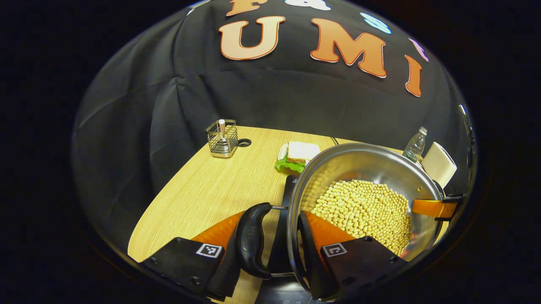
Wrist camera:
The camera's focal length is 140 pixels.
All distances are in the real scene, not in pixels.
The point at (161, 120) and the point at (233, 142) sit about 43.9 centimetres from each other.
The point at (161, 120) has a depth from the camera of 49.4 centimetres.
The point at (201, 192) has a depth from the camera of 31.3 centimetres.
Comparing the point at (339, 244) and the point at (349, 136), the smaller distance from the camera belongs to the point at (339, 244).
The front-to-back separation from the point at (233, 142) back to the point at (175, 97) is 7.0 centimetres.
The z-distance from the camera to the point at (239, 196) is 31.2 centimetres.
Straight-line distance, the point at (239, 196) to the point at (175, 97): 65.8 centimetres.
